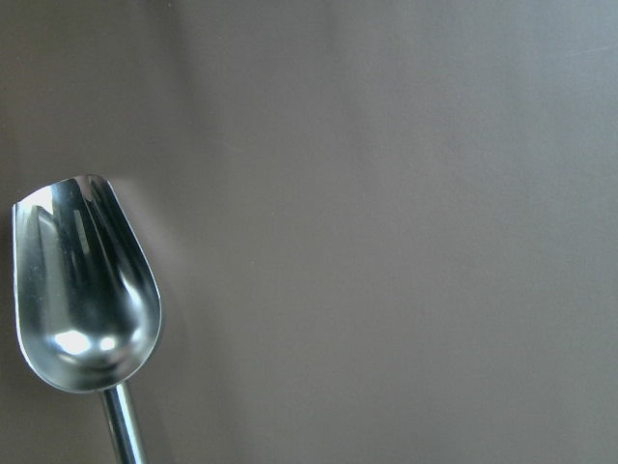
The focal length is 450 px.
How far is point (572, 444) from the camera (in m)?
0.364
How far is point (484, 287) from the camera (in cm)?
34.7
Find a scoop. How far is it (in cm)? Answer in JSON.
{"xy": [87, 291], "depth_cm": 31.0}
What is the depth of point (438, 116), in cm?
33.3
